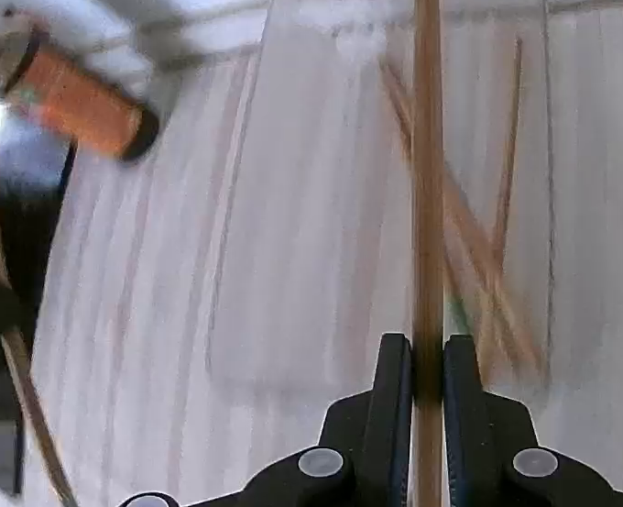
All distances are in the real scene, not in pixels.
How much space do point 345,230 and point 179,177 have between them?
0.17m

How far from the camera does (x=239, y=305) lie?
405 mm

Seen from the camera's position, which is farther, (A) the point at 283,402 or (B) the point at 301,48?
(B) the point at 301,48

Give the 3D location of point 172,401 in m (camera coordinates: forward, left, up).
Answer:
(0.418, 0.109, -0.113)

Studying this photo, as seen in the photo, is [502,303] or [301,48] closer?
[502,303]

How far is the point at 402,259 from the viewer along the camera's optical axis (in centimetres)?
34.8

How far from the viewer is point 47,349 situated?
51.4cm

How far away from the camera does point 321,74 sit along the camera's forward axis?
415 mm

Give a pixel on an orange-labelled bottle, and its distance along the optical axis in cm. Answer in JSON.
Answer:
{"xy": [82, 98], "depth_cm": 42.5}

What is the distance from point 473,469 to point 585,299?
0.24 metres

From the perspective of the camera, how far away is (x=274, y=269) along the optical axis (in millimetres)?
396

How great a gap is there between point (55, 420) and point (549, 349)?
440 millimetres

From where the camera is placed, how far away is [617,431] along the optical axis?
261 mm

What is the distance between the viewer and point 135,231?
47.9 centimetres

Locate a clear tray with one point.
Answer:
[247, 171]

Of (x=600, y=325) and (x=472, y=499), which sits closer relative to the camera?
(x=472, y=499)

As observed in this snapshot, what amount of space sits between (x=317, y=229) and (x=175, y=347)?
148mm

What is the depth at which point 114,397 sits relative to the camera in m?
0.45

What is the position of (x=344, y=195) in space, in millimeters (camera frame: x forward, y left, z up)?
(379, -22, 39)
